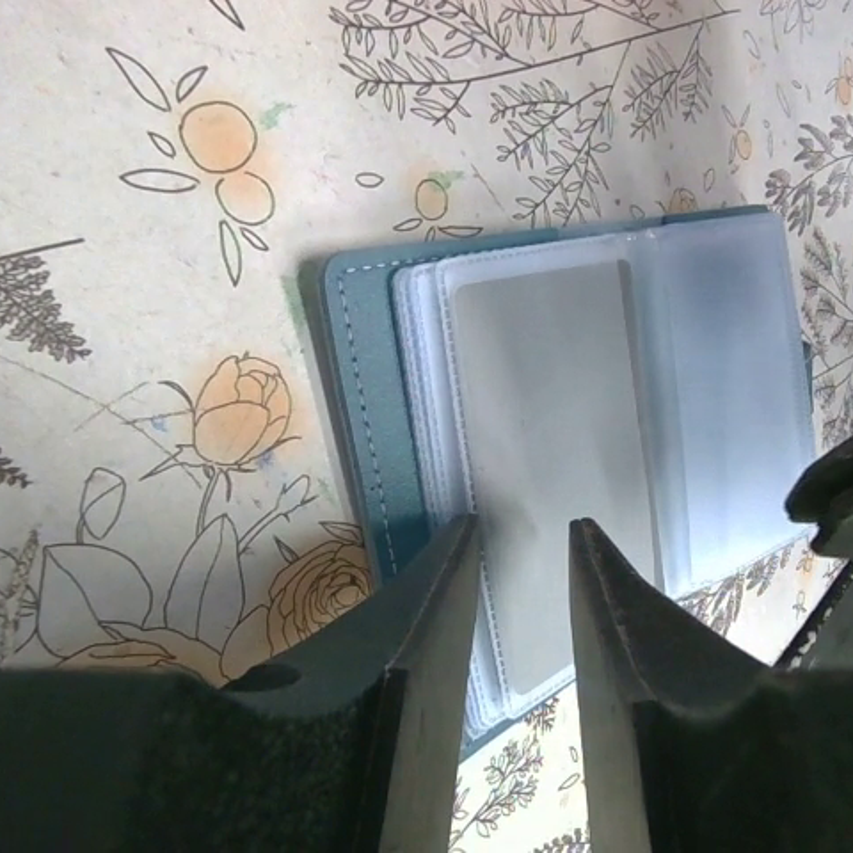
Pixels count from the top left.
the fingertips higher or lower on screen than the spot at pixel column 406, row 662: higher
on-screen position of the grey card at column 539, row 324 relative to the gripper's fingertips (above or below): above
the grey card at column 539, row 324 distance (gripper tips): 46 mm
